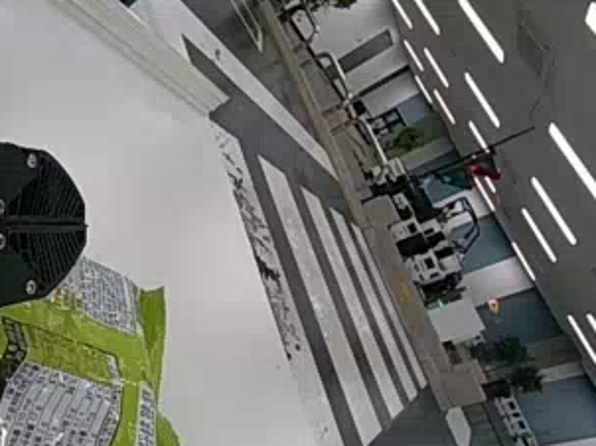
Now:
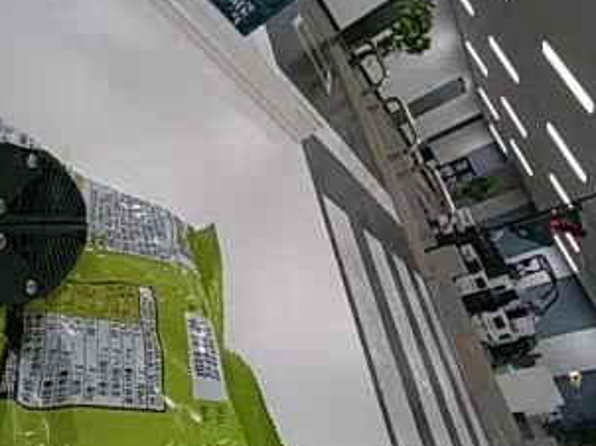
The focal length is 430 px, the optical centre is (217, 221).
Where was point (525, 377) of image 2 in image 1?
[453, 310]
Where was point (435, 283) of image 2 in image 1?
[371, 232]
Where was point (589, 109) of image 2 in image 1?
[500, 59]
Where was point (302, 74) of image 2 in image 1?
[232, 33]
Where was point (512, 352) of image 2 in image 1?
[441, 288]
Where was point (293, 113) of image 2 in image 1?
[198, 87]
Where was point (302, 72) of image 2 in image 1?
[232, 31]
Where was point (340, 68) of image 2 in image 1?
[271, 24]
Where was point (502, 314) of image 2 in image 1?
[431, 255]
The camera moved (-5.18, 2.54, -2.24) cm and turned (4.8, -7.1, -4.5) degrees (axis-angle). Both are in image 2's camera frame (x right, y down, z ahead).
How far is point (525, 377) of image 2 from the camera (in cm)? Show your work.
Match in image 1: (453, 310)
Lens distortion: small
Without the rotation = (453, 310) rotated by (-4.8, 7.1, 4.5) degrees = (524, 380)
Disparity in y = 380 - 377 = 3 px, too small to triangulate
Depth by eye ≈ 689.3 cm
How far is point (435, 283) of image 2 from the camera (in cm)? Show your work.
Match in image 1: (371, 232)
Lens distortion: small
Without the rotation = (371, 232) rotated by (-4.8, 7.1, 4.5) degrees = (433, 285)
Disparity in x = 433 - 435 = -2 px, too small to triangulate
Depth by eye ≈ 626.1 cm
